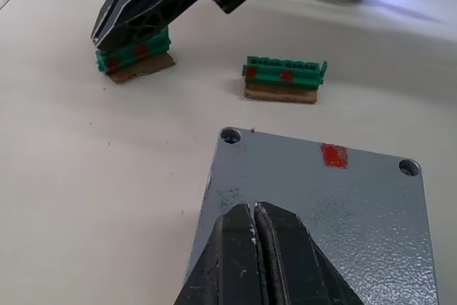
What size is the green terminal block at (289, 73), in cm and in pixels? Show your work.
Real size ≈ 4.6 cm
Endpoints: (243, 69), (323, 76)
Apparent size = sqrt((323 - 243)^2 + (76 - 69)^2) = 80 px
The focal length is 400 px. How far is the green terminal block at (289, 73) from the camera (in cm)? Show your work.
Depth = focal length * real size / apparent size = 400 * 4.6 / 80 = 23.0 cm
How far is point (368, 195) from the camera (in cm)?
13.4
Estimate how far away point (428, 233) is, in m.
0.128
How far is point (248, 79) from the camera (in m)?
0.223
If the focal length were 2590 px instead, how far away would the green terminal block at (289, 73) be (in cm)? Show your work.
Depth = focal length * real size / apparent size = 2590 * 4.6 / 80 = 148.9 cm
